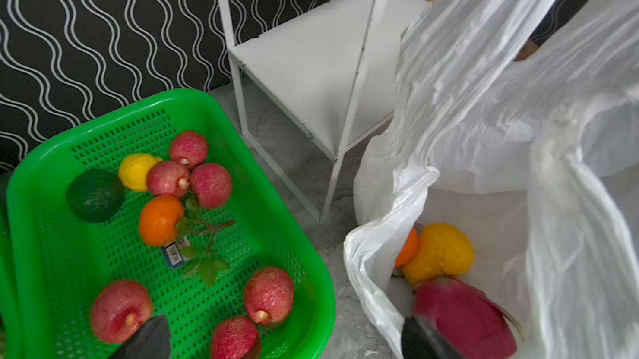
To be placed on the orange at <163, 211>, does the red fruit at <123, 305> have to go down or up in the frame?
up
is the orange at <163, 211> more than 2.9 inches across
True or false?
false
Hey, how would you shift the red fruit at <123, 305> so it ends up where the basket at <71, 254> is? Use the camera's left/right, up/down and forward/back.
left by 3.5 inches; up by 1.5 inches; forward by 1.8 inches
